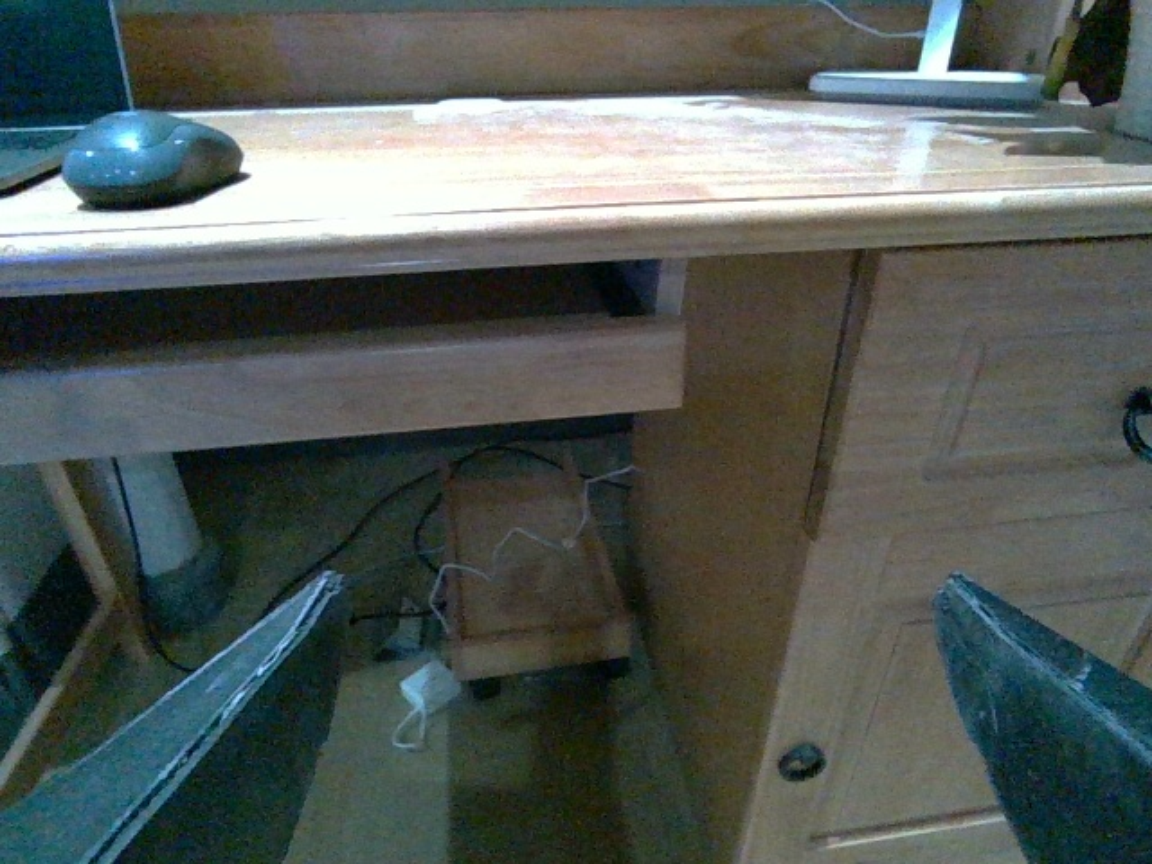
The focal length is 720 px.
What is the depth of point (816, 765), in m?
0.600
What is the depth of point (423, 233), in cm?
30.0
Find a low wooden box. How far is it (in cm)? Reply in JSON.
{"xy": [531, 575], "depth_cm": 105.8}
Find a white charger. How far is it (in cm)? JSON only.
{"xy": [431, 688], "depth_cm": 98.3}
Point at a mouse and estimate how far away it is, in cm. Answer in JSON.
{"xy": [152, 155], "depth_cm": 32.4}
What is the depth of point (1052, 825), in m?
0.079
